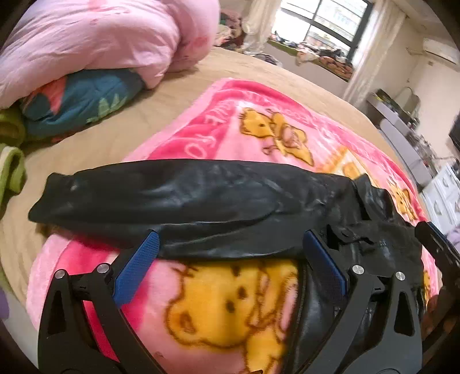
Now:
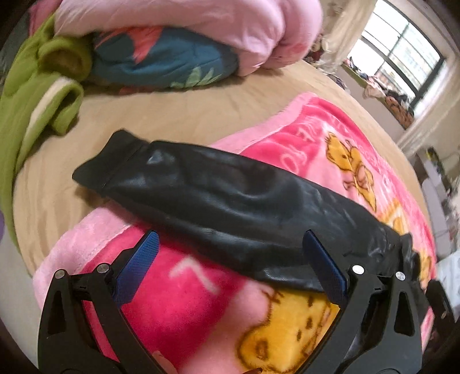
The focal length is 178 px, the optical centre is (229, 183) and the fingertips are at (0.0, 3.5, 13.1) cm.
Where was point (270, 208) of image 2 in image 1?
[169, 195]
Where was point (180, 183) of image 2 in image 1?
[94, 198]
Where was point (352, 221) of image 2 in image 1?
[273, 182]
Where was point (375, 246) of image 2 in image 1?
[311, 199]
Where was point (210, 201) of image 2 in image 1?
[116, 205]
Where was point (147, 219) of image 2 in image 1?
[81, 232]
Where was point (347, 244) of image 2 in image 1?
[271, 206]
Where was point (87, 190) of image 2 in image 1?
[41, 226]
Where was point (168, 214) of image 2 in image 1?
[93, 223]
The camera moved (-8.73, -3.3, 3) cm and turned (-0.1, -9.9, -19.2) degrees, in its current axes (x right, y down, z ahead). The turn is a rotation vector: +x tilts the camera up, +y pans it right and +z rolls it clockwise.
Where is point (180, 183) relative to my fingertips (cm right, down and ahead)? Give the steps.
Match in image 1: (94, 198)
Lens distortion: too large to triangulate
Depth ≈ 17.0 cm
Right of the camera = (x − centre x) × depth / focal length = (180 − 229) × 17.0 / 178 = -4.7 cm
Down from the camera = (y − centre y) × depth / focal length = (183 − 183) × 17.0 / 178 = 0.0 cm
Offset = (right, down, depth) − fingertips = (-4.7, 0.0, 17.0) − (0.0, 3.5, 13.1) = (-4.7, -3.5, 3.9) cm
Would the fingertips close on that exact spot? no
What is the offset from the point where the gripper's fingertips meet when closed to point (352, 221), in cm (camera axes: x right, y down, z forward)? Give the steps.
Match in image 1: (273, 182)
Lens distortion: too large to triangulate
Depth ≈ 22.8 cm
Right of the camera ≈ 19.5 cm
Down from the camera ≈ 6.0 cm
Offset = (right, down, depth) − fingertips = (19.5, 6.0, 22.8) − (0.0, 3.5, 13.1) = (19.5, 2.5, 9.7) cm
Would the fingertips close on that exact spot? no
